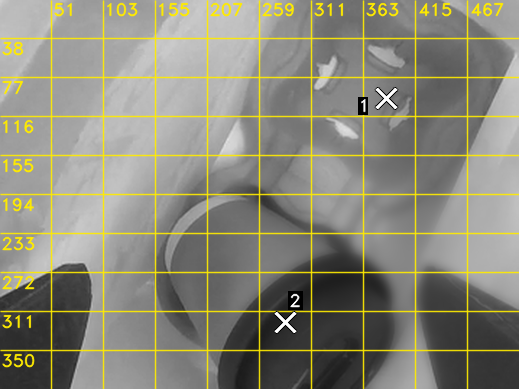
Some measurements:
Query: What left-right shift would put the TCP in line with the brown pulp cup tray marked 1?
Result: right: 6.4 cm
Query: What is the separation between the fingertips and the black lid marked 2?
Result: about 7.5 cm
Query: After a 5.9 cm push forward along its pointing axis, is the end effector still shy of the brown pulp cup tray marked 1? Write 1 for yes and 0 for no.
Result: 1
